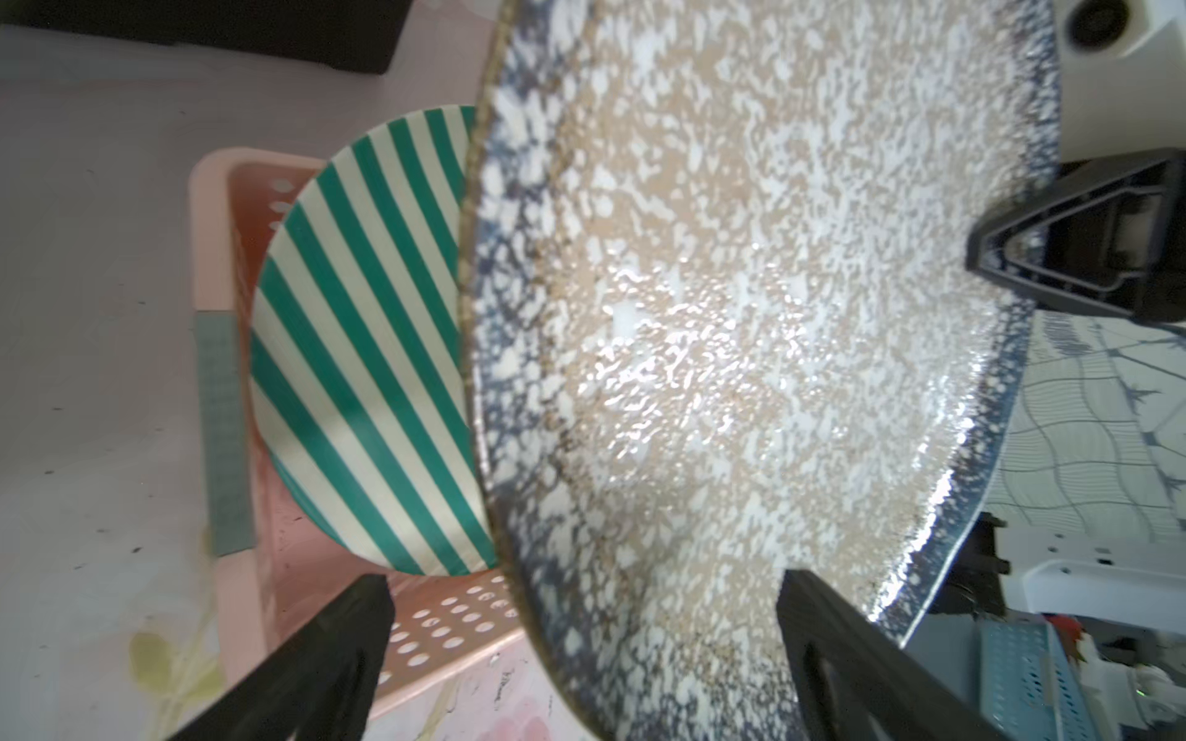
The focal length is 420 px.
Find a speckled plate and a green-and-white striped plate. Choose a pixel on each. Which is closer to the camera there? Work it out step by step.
Speckled plate: pixel (743, 359), depth ≈ 11.5 cm
Green-and-white striped plate: pixel (356, 379), depth ≈ 20.2 cm
Comparison: 11.5 < 20.2
Answer: speckled plate
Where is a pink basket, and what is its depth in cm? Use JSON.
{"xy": [434, 641], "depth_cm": 18.4}
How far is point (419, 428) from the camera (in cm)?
22.6
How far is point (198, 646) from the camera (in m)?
0.184
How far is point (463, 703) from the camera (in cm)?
23.9
